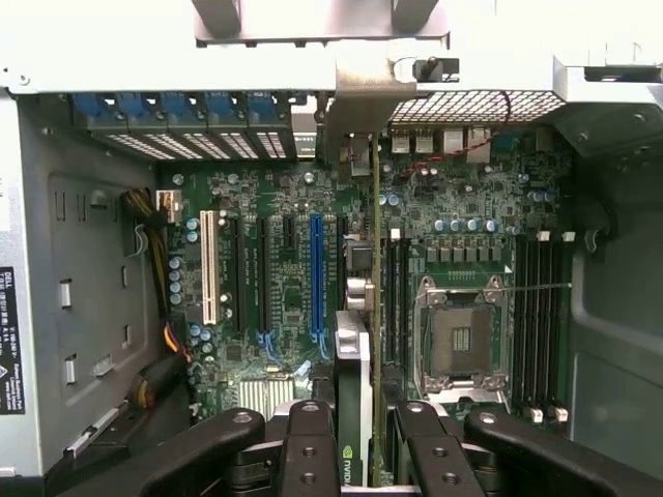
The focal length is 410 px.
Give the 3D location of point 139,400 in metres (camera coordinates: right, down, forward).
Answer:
(-0.119, 0.092, 0.253)

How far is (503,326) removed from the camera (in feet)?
1.08

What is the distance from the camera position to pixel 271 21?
323 millimetres

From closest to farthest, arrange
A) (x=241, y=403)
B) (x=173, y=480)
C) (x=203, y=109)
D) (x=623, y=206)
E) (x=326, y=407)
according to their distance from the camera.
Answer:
(x=173, y=480)
(x=326, y=407)
(x=203, y=109)
(x=623, y=206)
(x=241, y=403)

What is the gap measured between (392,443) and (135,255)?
9.00 inches

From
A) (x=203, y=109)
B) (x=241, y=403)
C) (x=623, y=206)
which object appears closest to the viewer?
(x=203, y=109)

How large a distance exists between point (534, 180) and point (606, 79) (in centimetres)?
14.0

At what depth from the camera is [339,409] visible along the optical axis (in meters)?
0.13

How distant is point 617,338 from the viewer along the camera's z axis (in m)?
0.28

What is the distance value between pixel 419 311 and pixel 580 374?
0.458ft

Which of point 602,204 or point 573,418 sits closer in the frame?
point 602,204

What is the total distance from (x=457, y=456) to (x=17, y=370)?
18.4cm

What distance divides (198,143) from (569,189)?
11.13 inches

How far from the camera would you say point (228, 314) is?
1.048 ft

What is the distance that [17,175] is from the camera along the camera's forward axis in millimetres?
167

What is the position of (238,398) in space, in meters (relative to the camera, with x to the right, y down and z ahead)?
(-0.072, 0.114, 0.321)

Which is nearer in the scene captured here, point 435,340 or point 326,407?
point 326,407

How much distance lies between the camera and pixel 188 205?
313mm

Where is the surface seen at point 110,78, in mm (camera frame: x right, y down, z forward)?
(-88, -70, 162)

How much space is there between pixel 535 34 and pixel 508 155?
11.0 cm

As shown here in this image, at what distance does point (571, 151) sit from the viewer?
1.062 ft

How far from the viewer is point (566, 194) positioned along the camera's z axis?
0.32 m
